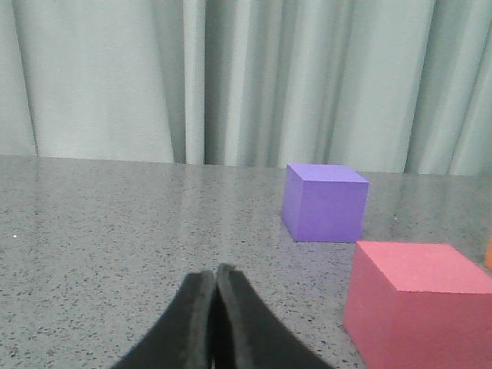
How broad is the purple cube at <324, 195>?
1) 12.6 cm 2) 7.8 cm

2

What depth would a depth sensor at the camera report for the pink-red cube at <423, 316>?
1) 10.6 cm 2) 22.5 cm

2

